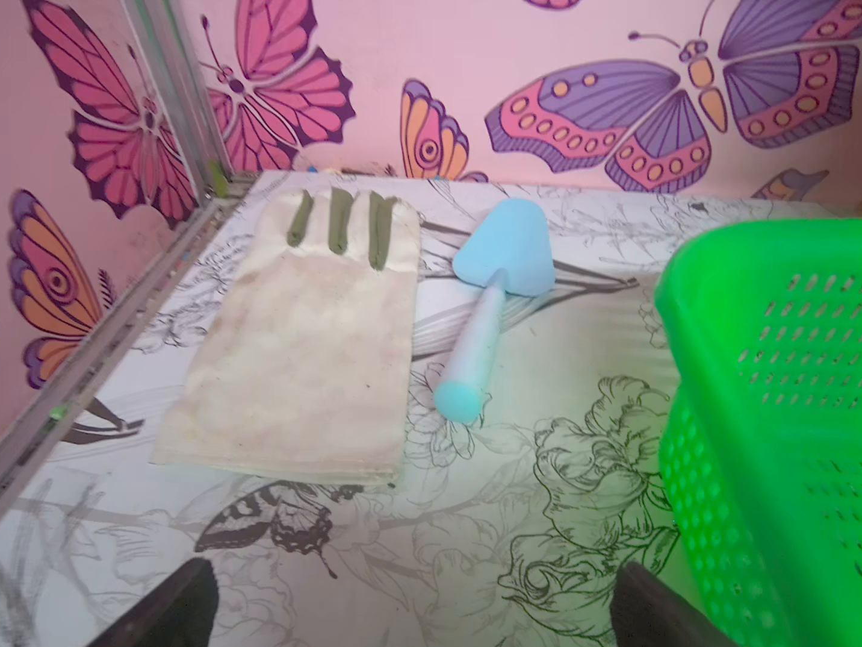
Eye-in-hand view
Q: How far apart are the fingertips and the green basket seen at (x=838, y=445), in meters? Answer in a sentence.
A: The green basket seen at (x=838, y=445) lies roughly 0.248 m from the fingertips.
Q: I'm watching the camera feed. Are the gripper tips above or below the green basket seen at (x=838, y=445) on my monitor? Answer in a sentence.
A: In the photo, the gripper tips are below the green basket seen at (x=838, y=445).
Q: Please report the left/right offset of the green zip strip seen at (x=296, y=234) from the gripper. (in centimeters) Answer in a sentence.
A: The lateral move that lines the hand up with the green zip strip seen at (x=296, y=234) is 9.2 cm left.
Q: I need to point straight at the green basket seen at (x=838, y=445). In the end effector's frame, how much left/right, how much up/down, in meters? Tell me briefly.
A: Move 0.220 m right and 0.047 m down.
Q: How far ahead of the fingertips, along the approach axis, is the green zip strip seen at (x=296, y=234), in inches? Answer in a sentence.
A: Along where the gripper points, the separation between its tips and the green zip strip seen at (x=296, y=234) is 10.1 in.
